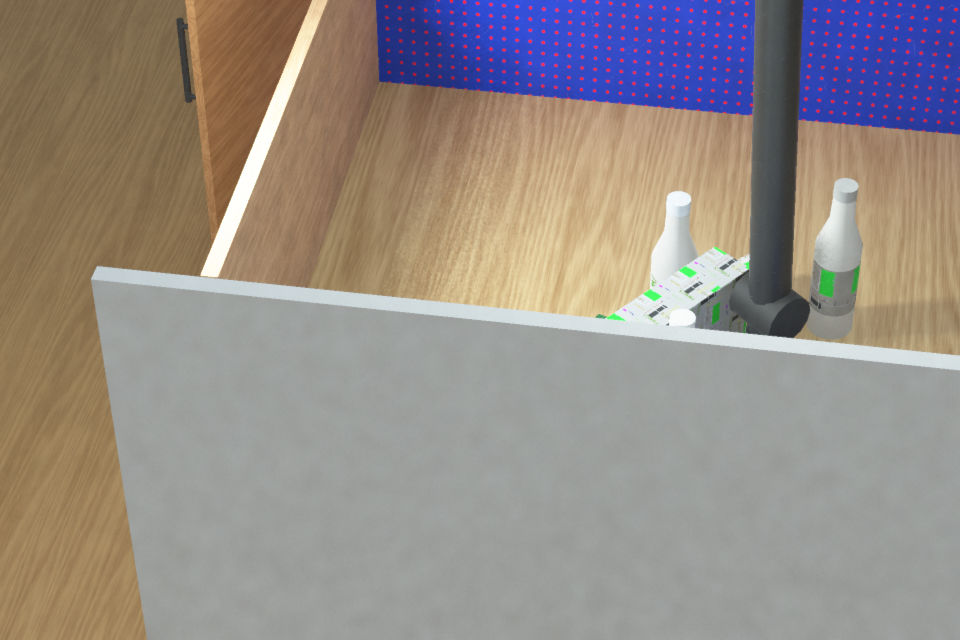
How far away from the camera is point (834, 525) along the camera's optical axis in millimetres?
2211

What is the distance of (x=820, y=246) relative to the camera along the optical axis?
2.89 metres

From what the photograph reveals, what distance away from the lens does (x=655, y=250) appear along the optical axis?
287.6 centimetres

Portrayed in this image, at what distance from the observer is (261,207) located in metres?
2.74

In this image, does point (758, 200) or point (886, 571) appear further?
point (758, 200)

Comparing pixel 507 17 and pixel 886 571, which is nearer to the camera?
pixel 886 571

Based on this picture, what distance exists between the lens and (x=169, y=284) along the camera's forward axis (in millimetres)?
2156

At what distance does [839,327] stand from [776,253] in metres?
0.35

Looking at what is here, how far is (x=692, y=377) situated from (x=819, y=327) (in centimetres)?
88.3

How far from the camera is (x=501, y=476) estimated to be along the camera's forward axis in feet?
7.36

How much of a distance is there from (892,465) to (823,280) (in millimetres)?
791

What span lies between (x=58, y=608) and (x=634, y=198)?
1.09 meters

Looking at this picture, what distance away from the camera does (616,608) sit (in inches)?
92.18

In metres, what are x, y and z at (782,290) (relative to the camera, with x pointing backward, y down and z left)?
(-2.687, -0.035, -0.358)

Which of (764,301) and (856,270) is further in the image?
(856,270)

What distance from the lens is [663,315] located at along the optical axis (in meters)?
2.72

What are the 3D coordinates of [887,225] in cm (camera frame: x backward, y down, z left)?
(-315.0, -13.1, -56.5)
